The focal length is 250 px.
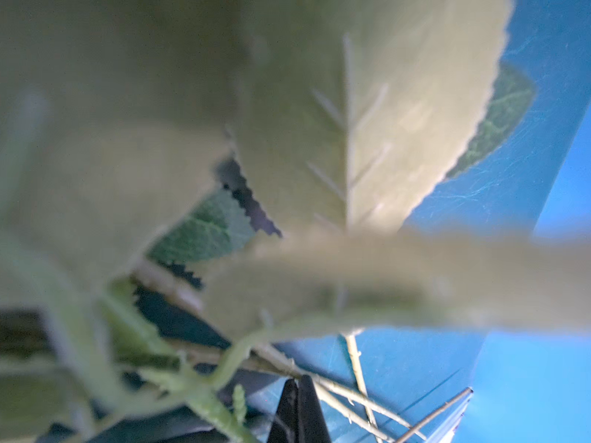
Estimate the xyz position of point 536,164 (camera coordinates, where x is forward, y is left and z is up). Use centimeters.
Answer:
(21.1, -20.5, 4.5)

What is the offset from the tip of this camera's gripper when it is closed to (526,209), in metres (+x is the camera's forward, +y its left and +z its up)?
(0.145, -0.221, 0.067)

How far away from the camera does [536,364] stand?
0.301 m

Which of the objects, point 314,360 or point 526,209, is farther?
point 526,209

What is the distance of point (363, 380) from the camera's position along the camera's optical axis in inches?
6.02

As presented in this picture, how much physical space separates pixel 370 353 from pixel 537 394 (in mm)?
337

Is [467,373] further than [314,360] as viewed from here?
Yes

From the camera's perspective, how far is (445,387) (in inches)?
10.51

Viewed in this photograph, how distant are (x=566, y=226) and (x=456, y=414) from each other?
277 mm

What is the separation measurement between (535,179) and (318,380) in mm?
256

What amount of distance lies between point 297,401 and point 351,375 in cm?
8.4

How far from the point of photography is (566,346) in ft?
0.917

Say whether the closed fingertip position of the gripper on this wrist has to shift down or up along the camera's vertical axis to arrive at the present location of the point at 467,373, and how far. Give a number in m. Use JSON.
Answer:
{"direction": "down", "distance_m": 0.133}

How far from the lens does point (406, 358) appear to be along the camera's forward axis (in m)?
0.183

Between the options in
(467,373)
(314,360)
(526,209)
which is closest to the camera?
(314,360)

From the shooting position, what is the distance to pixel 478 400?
353 millimetres

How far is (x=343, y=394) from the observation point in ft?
0.463

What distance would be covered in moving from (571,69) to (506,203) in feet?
0.302

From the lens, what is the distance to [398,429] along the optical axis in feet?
0.728

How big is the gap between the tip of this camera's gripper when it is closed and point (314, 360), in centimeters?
2.9

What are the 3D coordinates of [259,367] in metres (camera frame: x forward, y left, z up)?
(0.100, 0.015, -0.057)

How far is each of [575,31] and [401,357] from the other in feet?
0.741

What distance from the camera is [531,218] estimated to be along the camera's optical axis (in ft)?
0.837

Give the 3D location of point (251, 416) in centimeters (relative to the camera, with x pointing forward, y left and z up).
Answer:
(10.5, 1.9, -8.1)

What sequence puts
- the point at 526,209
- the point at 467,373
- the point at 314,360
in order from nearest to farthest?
the point at 314,360
the point at 526,209
the point at 467,373
